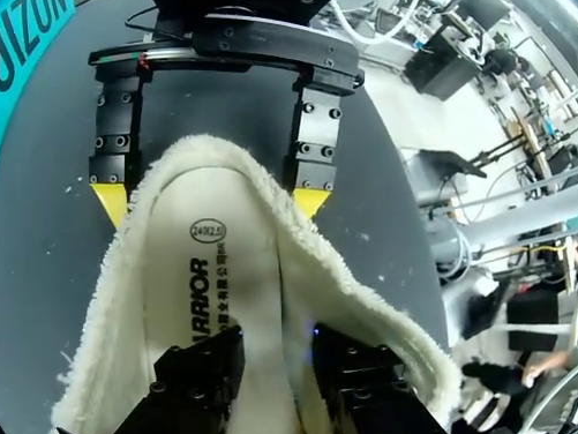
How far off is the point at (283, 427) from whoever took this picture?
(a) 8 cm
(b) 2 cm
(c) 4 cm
a

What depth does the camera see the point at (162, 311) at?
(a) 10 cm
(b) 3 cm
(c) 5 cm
a

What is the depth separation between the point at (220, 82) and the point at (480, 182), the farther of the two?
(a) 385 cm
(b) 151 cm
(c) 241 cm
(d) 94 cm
b

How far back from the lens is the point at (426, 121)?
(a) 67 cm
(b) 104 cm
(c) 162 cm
c

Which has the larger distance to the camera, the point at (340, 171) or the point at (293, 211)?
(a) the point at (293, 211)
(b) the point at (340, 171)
b

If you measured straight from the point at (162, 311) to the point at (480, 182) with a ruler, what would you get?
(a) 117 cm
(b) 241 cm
b

